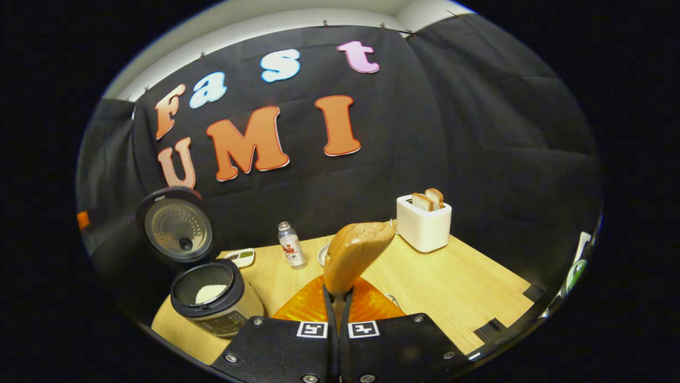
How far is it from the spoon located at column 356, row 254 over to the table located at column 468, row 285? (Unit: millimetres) Measured point to point, the spoon located at column 356, row 254 and the table located at column 468, row 285 are 438 mm apart.
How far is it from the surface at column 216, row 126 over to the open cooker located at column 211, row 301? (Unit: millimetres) Measured point to point, the surface at column 216, row 126 and the open cooker located at column 211, row 301 are 787 mm apart.
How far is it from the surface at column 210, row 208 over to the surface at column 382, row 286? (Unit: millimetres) Measured point to point, the surface at column 210, row 208 and the surface at column 382, row 286 are 841 mm apart.
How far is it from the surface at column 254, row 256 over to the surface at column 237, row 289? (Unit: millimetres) Measured point to point, the surface at column 254, row 256 and the surface at column 237, row 289 are 455 mm apart.
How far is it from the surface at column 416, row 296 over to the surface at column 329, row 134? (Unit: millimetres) Measured point to point, the surface at column 416, row 296 and the surface at column 329, row 134 are 716 mm apart.
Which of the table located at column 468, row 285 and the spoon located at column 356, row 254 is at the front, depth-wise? The table located at column 468, row 285 and the spoon located at column 356, row 254 differ in depth, and the closer of them is the spoon.
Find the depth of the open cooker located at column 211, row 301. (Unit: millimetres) Looking through the camera, the open cooker located at column 211, row 301 is about 209 mm away.
